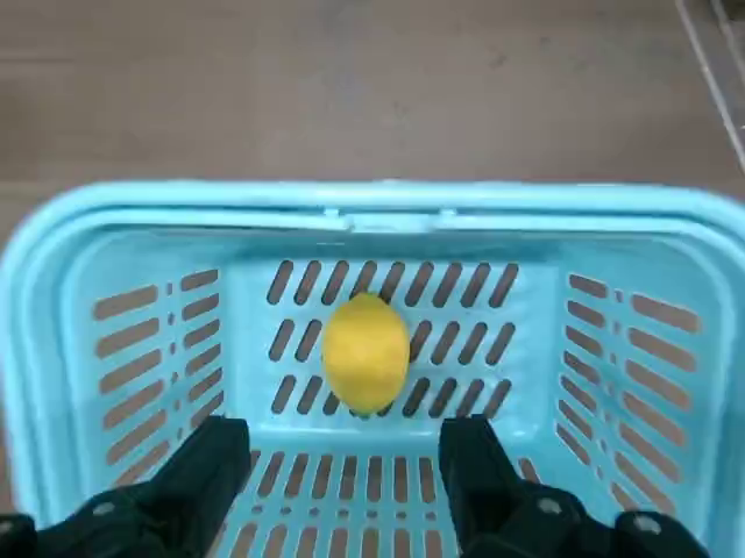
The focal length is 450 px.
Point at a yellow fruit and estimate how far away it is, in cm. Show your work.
Pixel: (366, 337)
Opposite edges: (351, 300), (382, 408)
Apparent span = sqrt((382 - 351)^2 + (408 - 300)^2) = 112 px
Real span: about 8.0 cm
Depth = focal length * real span / apparent span = 450 * 8.0 / 112 = 32.1 cm
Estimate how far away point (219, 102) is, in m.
0.339
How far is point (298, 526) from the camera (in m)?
0.285
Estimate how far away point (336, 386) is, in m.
0.315
